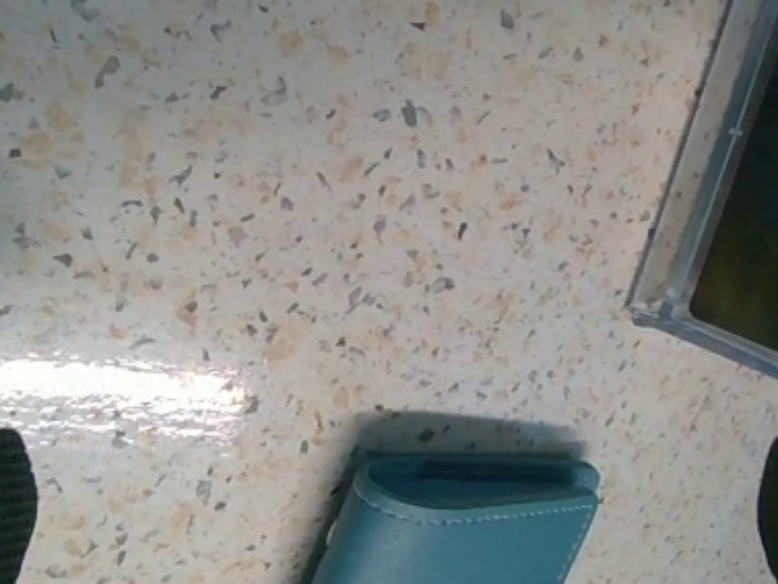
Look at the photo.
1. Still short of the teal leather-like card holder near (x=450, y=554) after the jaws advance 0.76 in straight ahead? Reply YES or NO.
YES
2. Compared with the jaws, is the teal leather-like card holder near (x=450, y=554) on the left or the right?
Right
